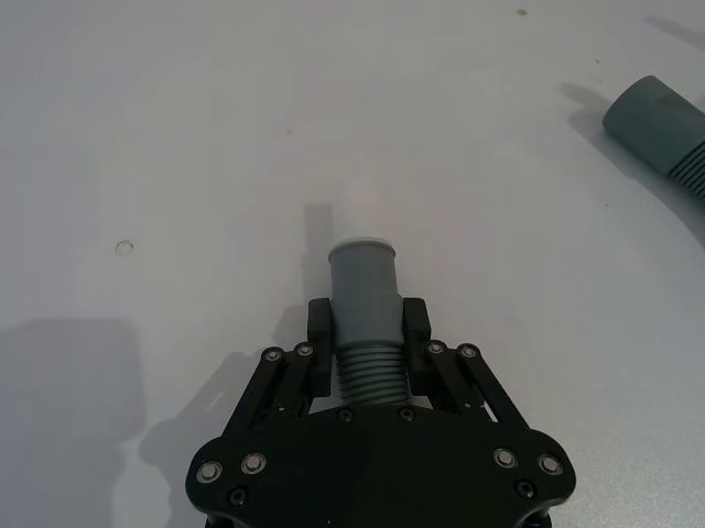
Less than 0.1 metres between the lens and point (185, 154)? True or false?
False.

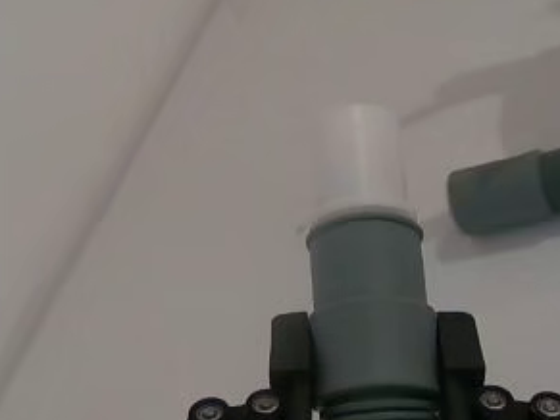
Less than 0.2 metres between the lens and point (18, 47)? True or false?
False.

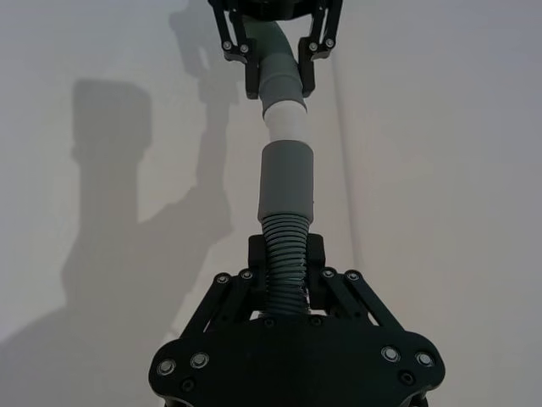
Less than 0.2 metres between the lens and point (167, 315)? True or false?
False.

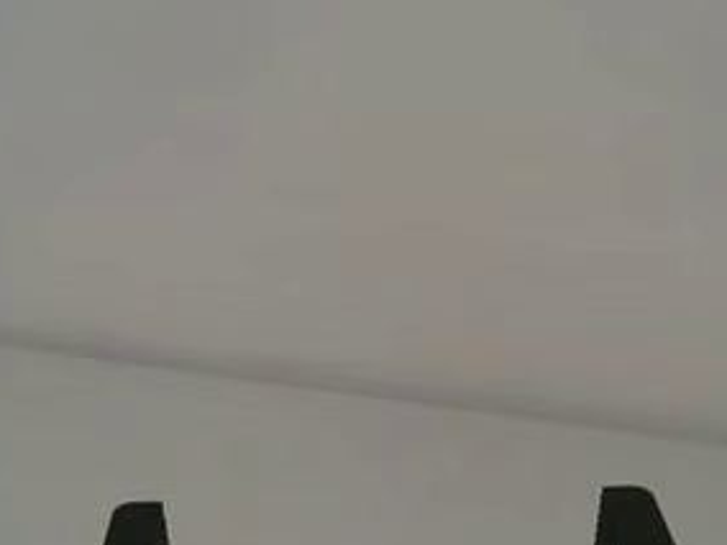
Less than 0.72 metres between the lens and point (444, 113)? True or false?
True.

